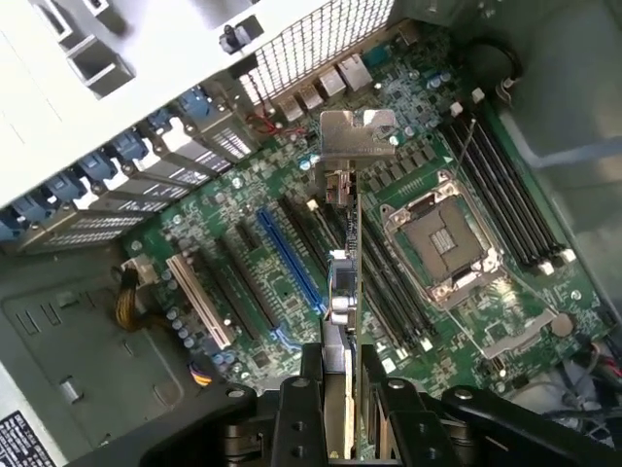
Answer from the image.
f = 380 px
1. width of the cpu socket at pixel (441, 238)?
7.6 centimetres
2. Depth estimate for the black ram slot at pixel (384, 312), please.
31.5 centimetres
